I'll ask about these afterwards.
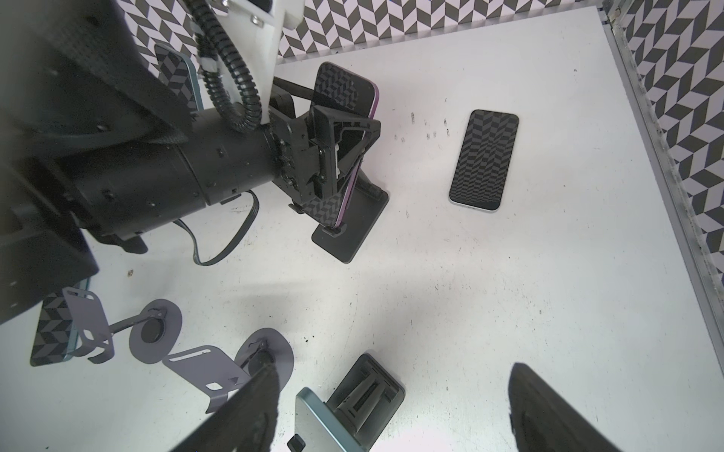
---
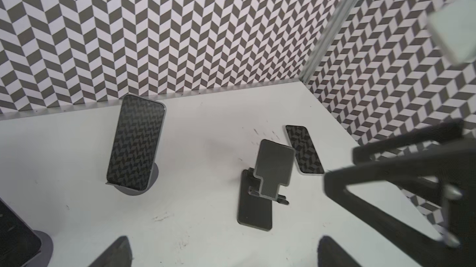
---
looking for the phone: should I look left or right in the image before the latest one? Right
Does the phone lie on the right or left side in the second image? Left
